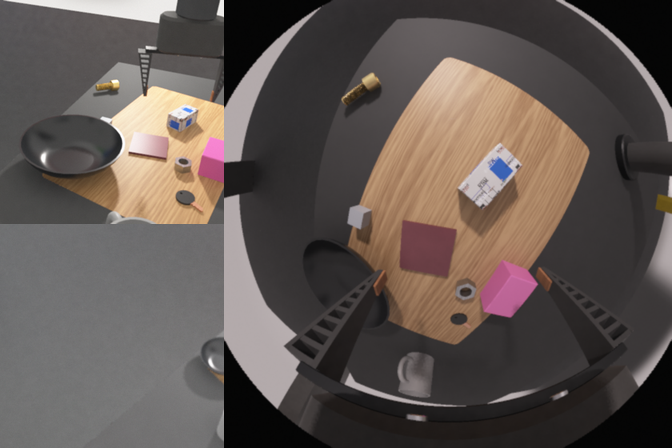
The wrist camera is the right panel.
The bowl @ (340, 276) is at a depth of 207 millimetres.
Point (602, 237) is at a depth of 181 millimetres.
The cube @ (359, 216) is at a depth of 162 millimetres.
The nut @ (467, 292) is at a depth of 202 millimetres.
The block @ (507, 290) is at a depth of 160 millimetres.
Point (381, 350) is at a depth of 269 millimetres.
